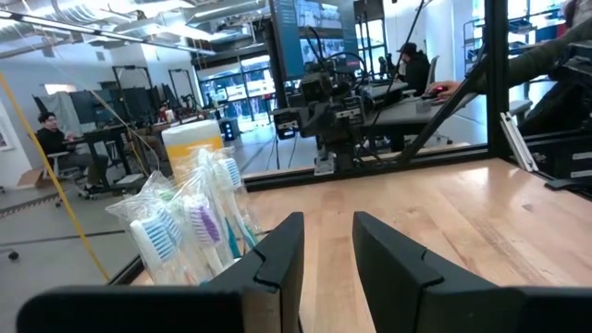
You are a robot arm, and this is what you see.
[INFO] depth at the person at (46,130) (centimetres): 403.5
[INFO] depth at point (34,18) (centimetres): 383.1
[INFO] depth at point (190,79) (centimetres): 517.2
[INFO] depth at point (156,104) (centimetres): 478.6
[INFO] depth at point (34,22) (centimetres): 388.4
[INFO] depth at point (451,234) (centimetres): 44.0
